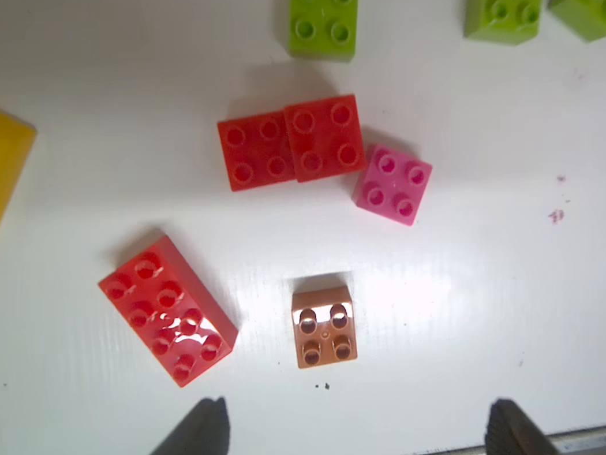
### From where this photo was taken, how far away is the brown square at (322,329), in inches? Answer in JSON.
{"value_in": 7.8}

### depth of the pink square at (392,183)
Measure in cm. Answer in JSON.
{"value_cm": 18.9}

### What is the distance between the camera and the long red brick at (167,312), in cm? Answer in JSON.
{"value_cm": 18.2}

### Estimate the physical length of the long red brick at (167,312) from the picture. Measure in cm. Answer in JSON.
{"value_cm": 6.1}

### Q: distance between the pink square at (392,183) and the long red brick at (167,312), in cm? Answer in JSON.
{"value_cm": 12.1}

